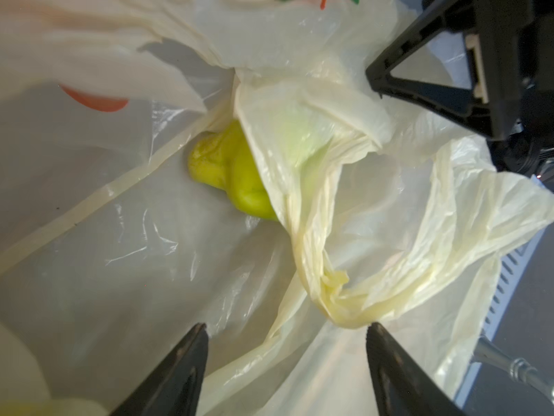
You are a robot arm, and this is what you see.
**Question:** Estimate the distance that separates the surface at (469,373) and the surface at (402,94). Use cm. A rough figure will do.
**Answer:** Approximately 24 centimetres

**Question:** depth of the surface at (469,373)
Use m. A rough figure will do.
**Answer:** Approximately 0.20 metres

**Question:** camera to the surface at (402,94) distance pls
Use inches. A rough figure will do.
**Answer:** Approximately 5 inches

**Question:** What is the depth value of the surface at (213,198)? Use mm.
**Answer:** Approximately 173 millimetres

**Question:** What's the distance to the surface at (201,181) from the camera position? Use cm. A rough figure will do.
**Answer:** Approximately 16 centimetres

